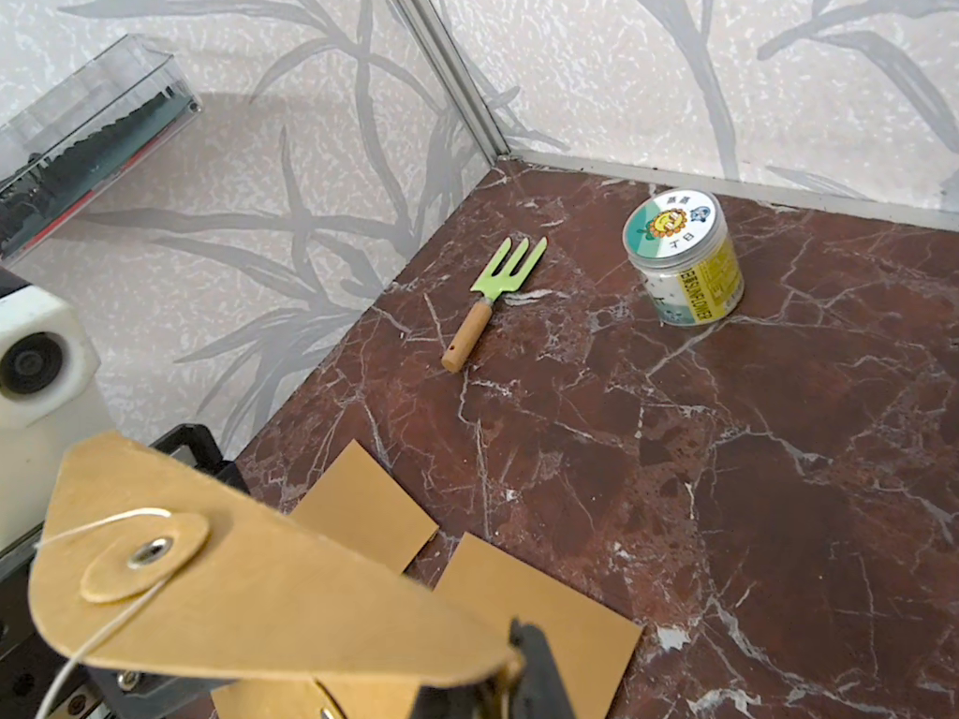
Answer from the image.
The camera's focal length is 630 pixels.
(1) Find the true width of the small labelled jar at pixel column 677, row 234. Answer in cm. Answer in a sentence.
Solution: The small labelled jar at pixel column 677, row 234 is roughly 7.7 cm across.
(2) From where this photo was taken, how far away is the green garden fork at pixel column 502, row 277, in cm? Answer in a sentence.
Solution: In this image, the depth of the green garden fork at pixel column 502, row 277 is roughly 73.5 cm.
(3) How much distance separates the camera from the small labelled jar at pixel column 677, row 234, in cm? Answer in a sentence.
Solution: From where the picture was taken, the small labelled jar at pixel column 677, row 234 is about 52.7 cm away.
